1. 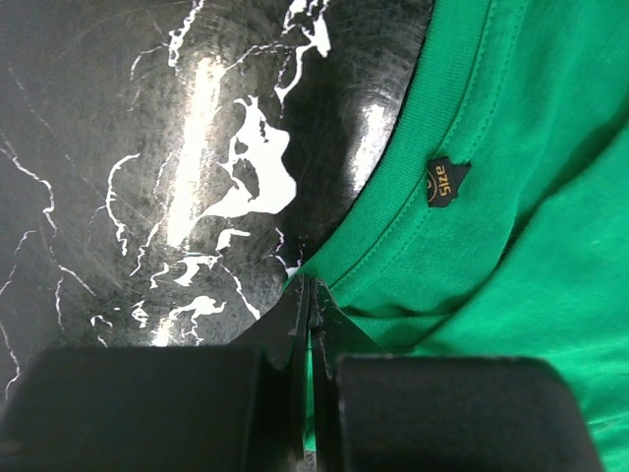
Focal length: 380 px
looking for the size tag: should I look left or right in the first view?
right
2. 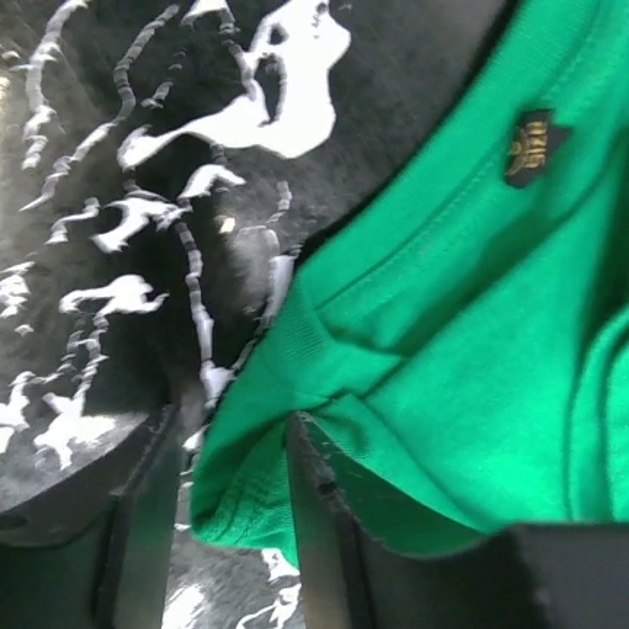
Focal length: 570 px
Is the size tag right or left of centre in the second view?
right
